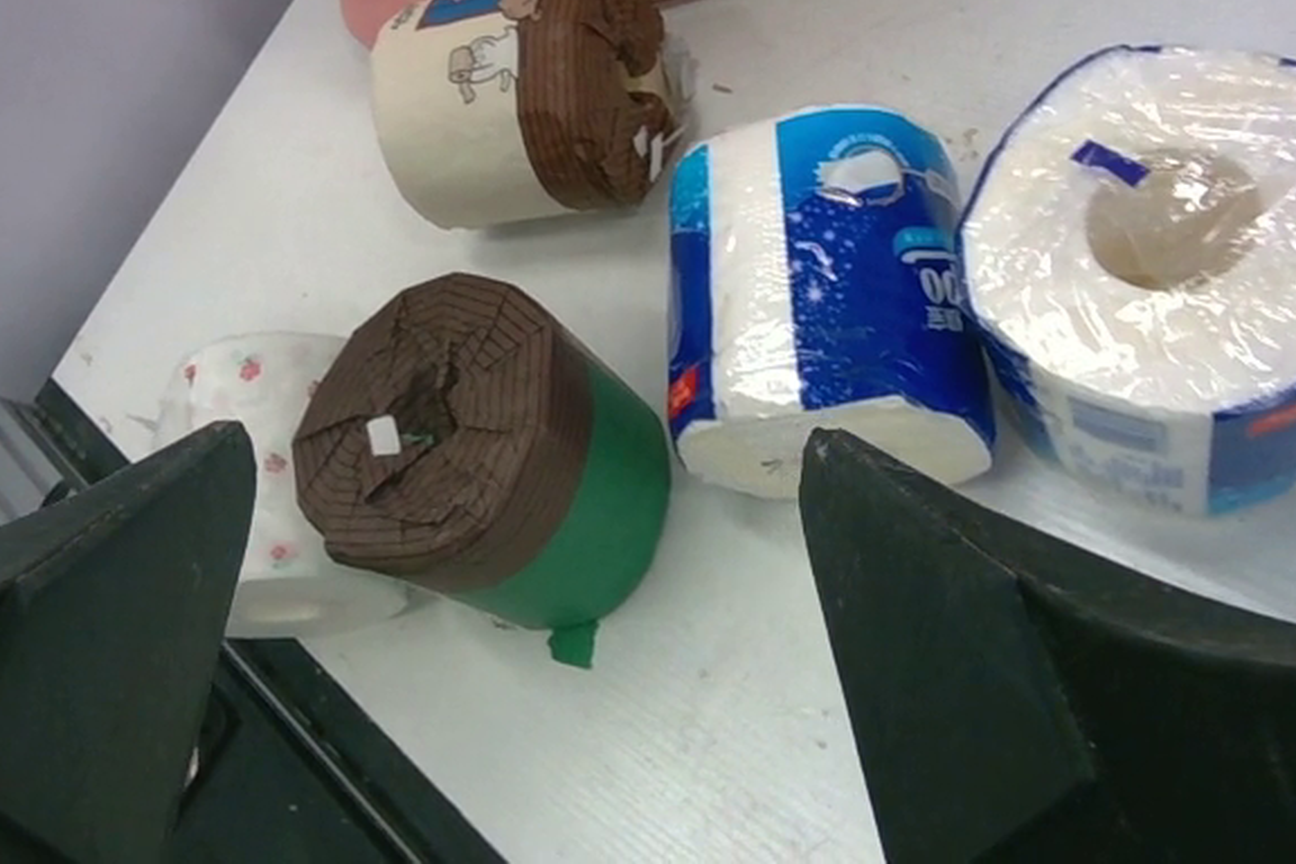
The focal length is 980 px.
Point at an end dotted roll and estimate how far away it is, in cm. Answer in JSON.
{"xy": [482, 453], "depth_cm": 32.9}
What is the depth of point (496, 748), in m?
0.41
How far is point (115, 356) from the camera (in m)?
0.67
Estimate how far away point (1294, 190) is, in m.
0.24
